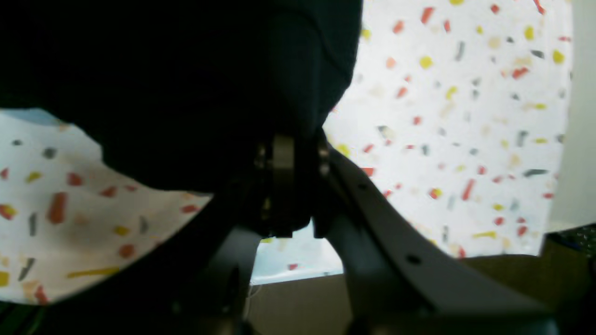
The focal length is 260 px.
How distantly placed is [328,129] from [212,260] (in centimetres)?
14.6

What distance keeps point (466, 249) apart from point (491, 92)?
0.462 ft

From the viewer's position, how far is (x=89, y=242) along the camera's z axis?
0.541 ft

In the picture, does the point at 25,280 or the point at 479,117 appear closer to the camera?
the point at 25,280

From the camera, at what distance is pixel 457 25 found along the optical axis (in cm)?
19.5

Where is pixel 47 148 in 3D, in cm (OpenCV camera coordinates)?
(-15.1, -1.2, 15.2)

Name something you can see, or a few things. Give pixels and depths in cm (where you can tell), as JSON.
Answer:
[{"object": "black t-shirt fabric", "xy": [186, 70]}, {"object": "table", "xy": [466, 116], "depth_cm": 21.1}]

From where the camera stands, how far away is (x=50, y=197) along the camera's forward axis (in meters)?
0.16

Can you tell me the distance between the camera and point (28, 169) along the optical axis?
152 mm

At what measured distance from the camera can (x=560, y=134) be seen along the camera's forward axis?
0.777 ft

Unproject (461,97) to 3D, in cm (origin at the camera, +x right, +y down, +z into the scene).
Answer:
(13.3, -5.7, 20.7)

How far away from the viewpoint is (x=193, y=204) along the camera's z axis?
0.18 metres

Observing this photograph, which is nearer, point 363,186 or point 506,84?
point 363,186

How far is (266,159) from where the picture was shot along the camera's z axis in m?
0.10

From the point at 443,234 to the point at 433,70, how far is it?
0.460 feet

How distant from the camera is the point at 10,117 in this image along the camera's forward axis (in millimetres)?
145

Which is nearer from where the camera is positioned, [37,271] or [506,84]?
[37,271]

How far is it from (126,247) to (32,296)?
64 millimetres
